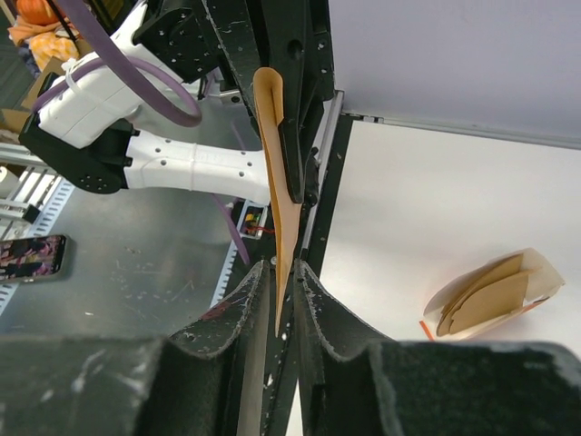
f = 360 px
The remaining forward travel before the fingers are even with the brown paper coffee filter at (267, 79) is 82 millimeters.
